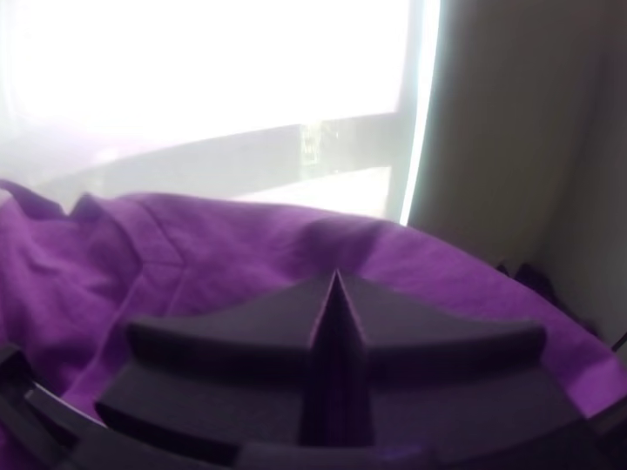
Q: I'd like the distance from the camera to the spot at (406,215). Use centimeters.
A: 58.9 centimeters
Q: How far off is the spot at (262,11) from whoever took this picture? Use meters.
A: 0.277 meters
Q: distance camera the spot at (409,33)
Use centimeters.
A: 35.6 centimeters
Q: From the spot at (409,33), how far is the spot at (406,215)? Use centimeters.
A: 35.4 centimeters
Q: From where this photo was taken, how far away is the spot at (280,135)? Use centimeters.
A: 39.2 centimeters
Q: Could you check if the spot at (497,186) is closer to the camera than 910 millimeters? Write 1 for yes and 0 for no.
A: 1
